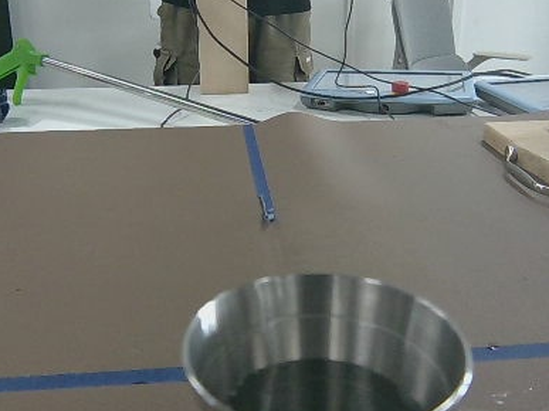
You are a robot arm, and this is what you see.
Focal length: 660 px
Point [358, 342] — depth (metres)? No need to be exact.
About 0.13 m
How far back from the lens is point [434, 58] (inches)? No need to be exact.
About 88 in
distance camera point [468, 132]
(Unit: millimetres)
About 642 mm
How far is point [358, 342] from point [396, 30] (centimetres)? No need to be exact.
About 204 cm
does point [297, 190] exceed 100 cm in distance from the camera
No
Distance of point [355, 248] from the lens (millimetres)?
About 409 mm
